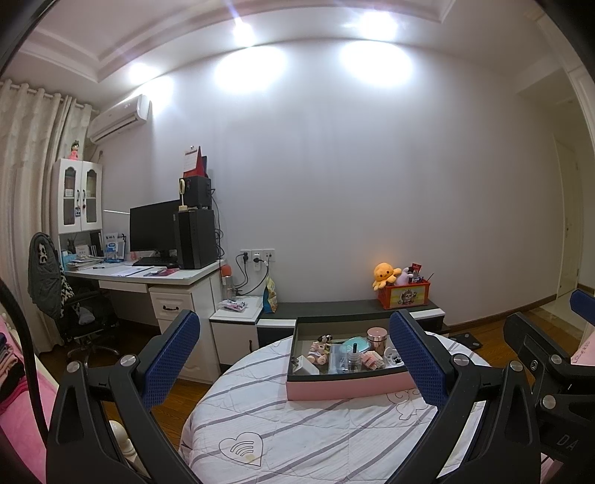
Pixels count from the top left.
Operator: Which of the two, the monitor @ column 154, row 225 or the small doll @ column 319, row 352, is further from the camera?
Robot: The monitor.
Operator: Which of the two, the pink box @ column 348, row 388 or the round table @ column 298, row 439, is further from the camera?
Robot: The pink box.
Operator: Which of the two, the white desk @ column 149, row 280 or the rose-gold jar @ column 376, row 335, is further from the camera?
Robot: The white desk.
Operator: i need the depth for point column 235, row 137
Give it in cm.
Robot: 148.9 cm.
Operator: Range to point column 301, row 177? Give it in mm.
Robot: 1480 mm.
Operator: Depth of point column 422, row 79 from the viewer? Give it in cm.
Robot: 128.6 cm.
